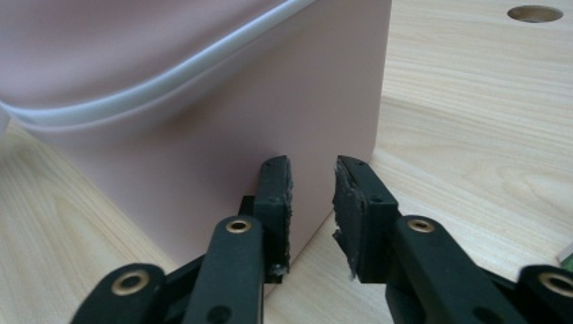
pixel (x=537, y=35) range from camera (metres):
0.29
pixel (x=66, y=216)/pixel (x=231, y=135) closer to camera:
pixel (x=231, y=135)
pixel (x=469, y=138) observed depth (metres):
0.21
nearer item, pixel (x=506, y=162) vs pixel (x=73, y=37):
pixel (x=73, y=37)
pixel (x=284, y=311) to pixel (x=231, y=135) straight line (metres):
0.11
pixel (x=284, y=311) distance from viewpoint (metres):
0.15
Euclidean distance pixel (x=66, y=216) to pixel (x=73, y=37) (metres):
0.20
